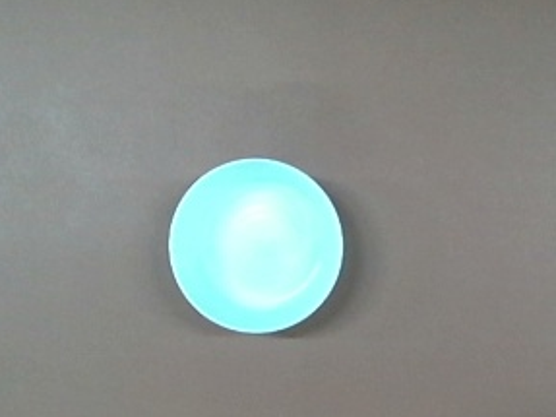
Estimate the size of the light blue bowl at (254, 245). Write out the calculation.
Real size: about 12.1 cm
Edge pixels: (255, 160), (255, 332)
Size in the image = 332 - 160 = 172 px
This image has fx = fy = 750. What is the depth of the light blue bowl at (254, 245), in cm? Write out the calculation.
Distance from the camera = focal length * real size / size in the image = 750 * 12.1 / 172 = 52.8 cm
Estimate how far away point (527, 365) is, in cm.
55.7
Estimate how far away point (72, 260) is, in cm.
56.1
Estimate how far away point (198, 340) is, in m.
0.56
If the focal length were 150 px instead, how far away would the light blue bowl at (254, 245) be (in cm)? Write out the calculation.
Distance from the camera = focal length * real size / size in the image = 150 * 12.1 / 172 = 10.6 cm
